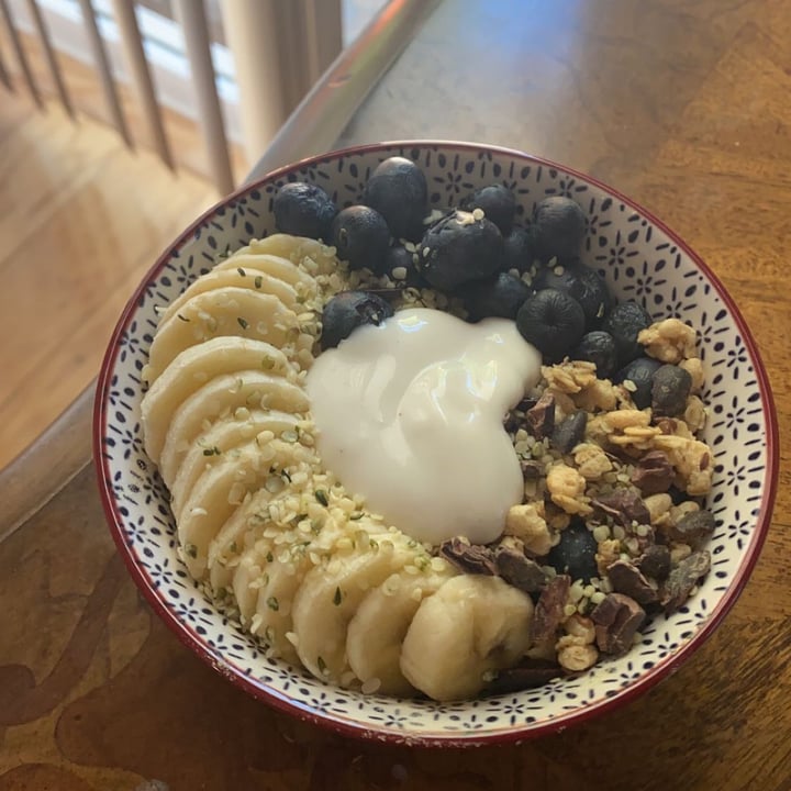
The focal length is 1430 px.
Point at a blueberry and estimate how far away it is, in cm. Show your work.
Pixel: (459, 251)
Opposite edges: (418, 269), (500, 233)
Span in the image = √((500 - 418)² + (269 - 233)²) = 90 px
True span ≈ 2.1 cm
Distance from the camera = focal length · true span / span in the image = 1430 · 2.1 / 90 = 33.4 cm
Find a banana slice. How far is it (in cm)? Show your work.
Pixel: (221, 323)
Opposite edges: (152, 342), (289, 308)
Span in the image = √((289 - 152)² + (342 - 308)²) = 141 px
True span ≈ 3.2 cm
Distance from the camera = focal length · true span / span in the image = 1430 · 3.2 / 141 = 32.5 cm
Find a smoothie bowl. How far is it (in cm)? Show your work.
Pixel: (435, 444)
Opposite edges: (100, 400), (770, 488)
Span in the image = √((770 - 100)² + (488 - 400)²) = 676 px
True span ≈ 15.0 cm
Distance from the camera = focal length · true span / span in the image = 1430 · 15.0 / 676 = 31.7 cm
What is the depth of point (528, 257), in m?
0.347
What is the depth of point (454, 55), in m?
0.422
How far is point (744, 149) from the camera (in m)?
0.396
